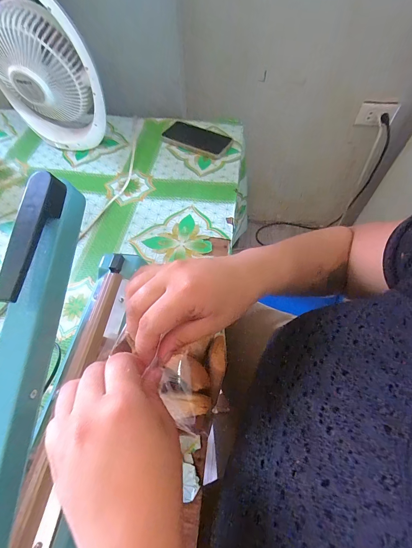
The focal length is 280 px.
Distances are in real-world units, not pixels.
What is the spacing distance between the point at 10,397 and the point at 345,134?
3.892 feet

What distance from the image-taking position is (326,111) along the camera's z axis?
0.883 meters

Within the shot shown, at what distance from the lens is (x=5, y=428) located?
220 millimetres

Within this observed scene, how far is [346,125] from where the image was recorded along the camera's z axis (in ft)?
3.171

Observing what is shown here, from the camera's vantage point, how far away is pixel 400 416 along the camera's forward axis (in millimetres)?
137

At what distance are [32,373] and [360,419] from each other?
253mm

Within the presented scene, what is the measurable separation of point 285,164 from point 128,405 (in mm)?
1178

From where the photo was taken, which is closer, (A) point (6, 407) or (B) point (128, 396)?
(B) point (128, 396)

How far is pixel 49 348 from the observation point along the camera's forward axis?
0.257m

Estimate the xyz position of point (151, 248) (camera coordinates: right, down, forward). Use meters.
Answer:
(-0.100, -0.047, 0.512)

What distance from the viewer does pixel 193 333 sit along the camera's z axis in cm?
21.7

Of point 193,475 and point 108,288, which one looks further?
point 108,288

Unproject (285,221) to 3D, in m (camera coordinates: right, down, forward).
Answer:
(0.407, -0.270, 1.433)

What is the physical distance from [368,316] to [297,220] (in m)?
1.323

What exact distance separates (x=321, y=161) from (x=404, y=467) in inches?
47.61

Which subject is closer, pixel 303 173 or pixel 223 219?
pixel 223 219

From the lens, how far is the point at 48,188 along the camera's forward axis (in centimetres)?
24.1

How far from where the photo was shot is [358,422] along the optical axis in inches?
5.73

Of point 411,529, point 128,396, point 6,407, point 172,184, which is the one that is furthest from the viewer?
point 172,184

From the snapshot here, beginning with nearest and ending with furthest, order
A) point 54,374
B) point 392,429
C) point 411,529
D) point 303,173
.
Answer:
point 411,529
point 392,429
point 54,374
point 303,173

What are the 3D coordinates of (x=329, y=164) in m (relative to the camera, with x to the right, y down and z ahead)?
(0.509, -0.451, 1.154)

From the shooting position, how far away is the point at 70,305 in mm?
459

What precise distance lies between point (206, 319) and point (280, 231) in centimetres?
116.5
